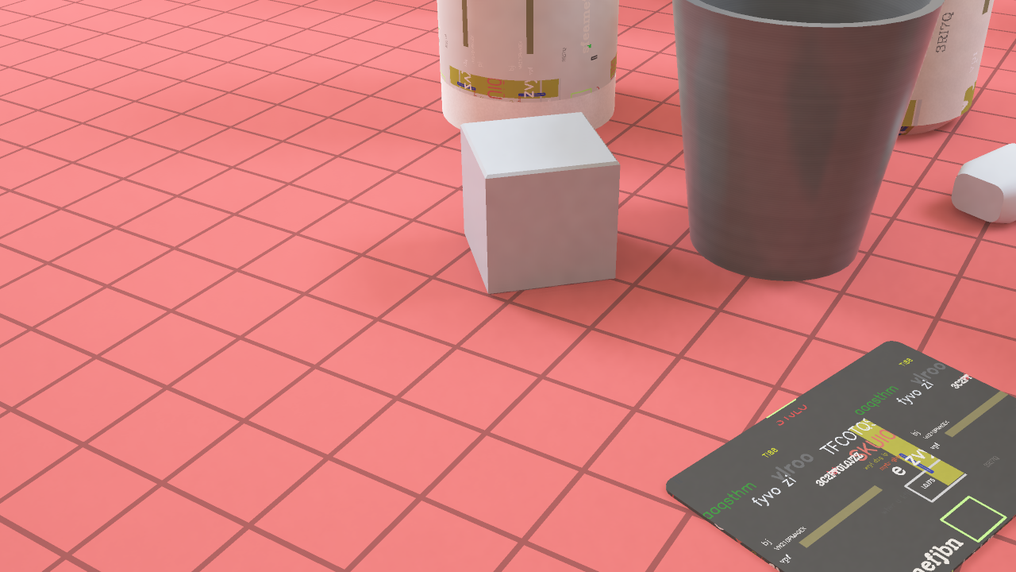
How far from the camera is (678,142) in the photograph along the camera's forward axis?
0.39m

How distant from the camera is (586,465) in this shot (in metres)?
0.24

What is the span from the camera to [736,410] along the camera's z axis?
0.854 feet

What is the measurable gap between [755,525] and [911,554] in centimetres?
3.0

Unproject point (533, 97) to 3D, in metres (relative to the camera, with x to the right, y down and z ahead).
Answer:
(0.009, -0.066, 0.386)

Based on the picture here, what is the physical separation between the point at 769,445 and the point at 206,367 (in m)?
0.14

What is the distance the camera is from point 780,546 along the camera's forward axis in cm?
22.1

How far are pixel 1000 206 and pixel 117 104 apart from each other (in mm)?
319

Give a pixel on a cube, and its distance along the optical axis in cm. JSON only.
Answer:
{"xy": [540, 202], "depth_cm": 29.4}

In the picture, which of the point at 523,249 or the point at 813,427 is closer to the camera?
the point at 813,427

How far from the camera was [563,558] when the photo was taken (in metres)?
0.22

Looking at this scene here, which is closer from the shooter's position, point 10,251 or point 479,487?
point 479,487

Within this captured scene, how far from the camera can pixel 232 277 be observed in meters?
0.32

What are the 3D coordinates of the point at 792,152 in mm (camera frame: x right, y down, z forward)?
(73, -34, 284)

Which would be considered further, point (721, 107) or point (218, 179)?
point (218, 179)

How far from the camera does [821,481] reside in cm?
23.8

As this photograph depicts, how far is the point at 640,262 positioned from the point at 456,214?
6.3cm

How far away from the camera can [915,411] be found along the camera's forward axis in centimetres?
25.8
